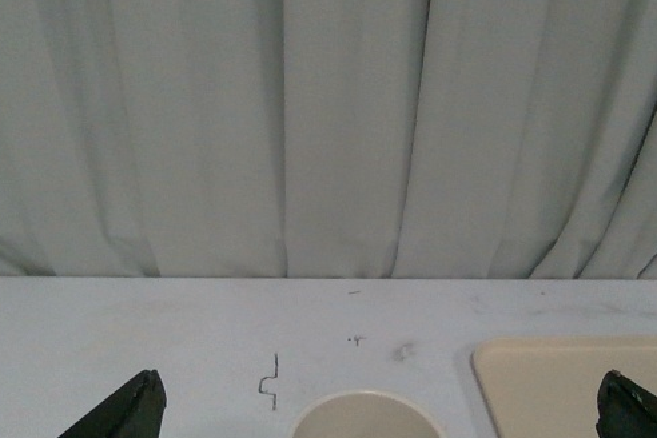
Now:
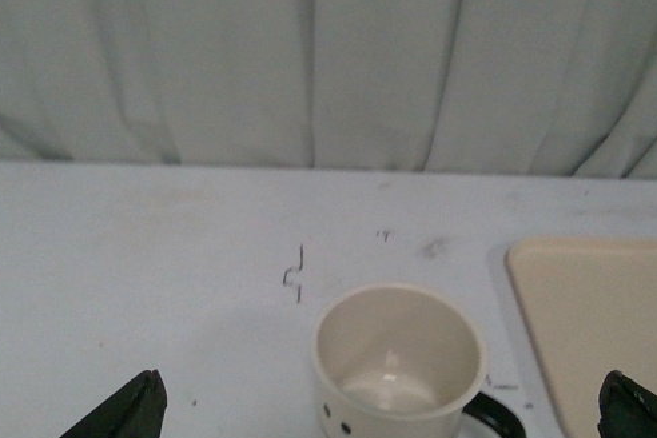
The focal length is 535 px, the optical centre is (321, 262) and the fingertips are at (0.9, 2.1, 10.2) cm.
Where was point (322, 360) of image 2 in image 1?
out of view
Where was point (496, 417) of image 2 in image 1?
out of view
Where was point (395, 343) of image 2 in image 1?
out of view
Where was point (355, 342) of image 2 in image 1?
out of view
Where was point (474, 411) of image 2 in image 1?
out of view
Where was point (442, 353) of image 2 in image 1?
out of view
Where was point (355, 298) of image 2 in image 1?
[328, 404]
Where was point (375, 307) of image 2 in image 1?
[346, 414]
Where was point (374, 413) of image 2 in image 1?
out of view
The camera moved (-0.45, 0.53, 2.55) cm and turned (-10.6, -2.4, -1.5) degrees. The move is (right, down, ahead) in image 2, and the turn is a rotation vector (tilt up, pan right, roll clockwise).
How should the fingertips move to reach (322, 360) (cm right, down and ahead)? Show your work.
Match in image 1: out of view, so can't triangulate
Estimated depth: about 29.9 cm
Right of the camera = (x - centre x) * depth / focal length = (322 - 321) * 29.9 / 535 = 0.1 cm
Down from the camera = (y - centre y) * depth / focal length = (360 - 262) * 29.9 / 535 = 5.5 cm
From the fingertips = (right, down, depth) - fingertips = (0.1, 5.5, 29.9) - (0.9, 2.1, 10.2) = (-0.8, 3.4, 19.7) cm
Between the fingers? no
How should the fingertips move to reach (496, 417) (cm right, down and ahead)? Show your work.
Match in image 1: out of view, so can't triangulate
Estimated depth: about 26.5 cm
Right of the camera = (x - centre x) * depth / focal length = (496 - 321) * 26.5 / 535 = 8.7 cm
Down from the camera = (y - centre y) * depth / focal length = (417 - 262) * 26.5 / 535 = 7.7 cm
From the fingertips = (right, down, depth) - fingertips = (8.7, 7.7, 26.5) - (0.9, 2.1, 10.2) = (7.8, 5.6, 16.3) cm
Between the fingers? no
